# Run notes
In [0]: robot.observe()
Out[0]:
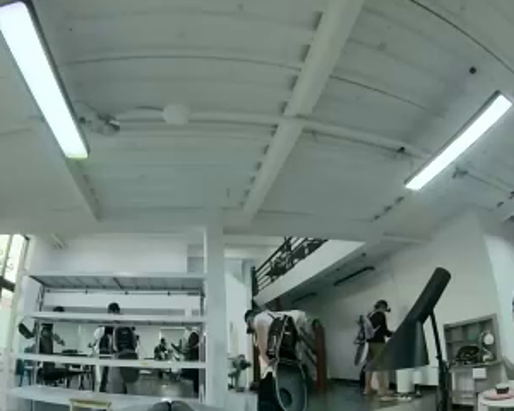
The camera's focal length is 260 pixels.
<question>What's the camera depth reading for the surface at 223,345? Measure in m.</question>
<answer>2.35</answer>
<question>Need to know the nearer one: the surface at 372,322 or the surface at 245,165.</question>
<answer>surface at 245,165</answer>
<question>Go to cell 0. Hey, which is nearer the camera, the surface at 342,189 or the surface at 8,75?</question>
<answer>surface at 8,75</answer>
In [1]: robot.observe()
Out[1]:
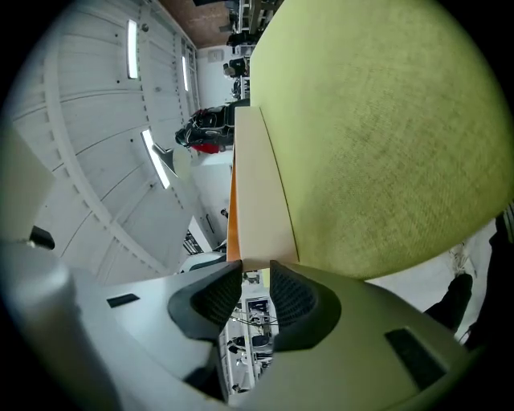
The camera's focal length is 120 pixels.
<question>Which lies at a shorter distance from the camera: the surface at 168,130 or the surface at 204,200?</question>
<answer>surface at 168,130</answer>
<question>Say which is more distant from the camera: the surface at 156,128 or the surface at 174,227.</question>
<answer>surface at 174,227</answer>
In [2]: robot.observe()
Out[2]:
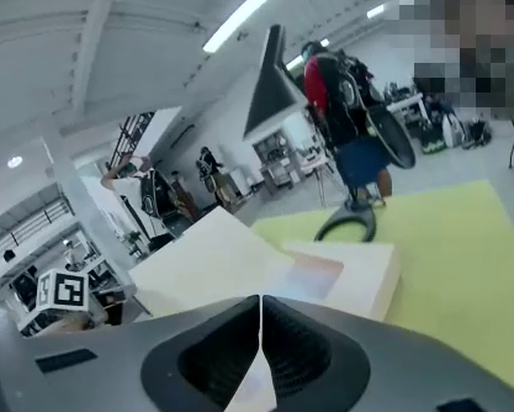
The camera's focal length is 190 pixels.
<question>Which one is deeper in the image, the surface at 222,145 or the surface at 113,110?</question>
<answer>surface at 222,145</answer>
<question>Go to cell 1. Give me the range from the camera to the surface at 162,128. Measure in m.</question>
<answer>2.15</answer>
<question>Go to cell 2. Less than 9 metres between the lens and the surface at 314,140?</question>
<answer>Yes.</answer>
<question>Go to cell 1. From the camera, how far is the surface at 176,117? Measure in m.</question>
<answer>2.65</answer>
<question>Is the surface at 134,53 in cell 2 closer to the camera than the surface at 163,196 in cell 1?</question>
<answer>Yes.</answer>
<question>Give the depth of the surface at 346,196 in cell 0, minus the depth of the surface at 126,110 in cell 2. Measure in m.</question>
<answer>1.03</answer>
